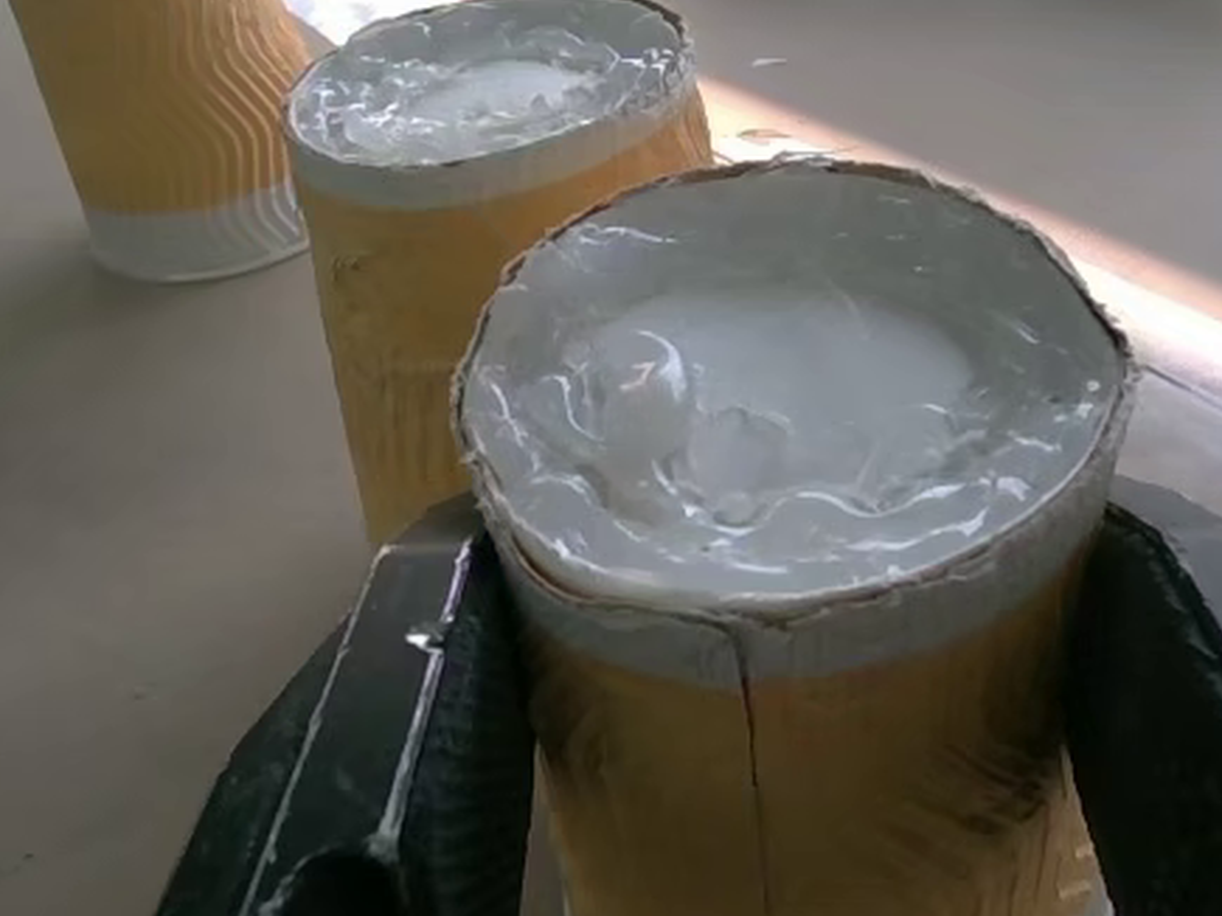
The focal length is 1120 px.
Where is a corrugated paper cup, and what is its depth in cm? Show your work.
Location: (793, 414)
Opposite edges: (523, 611), (1063, 611)
Apparent size = 1063 - 523 = 540 px
True size: about 3.9 cm
Depth = focal length * true size / apparent size = 1120 * 3.9 / 540 = 8.1 cm
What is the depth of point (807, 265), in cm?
9.8
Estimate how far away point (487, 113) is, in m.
0.134
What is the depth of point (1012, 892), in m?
0.090
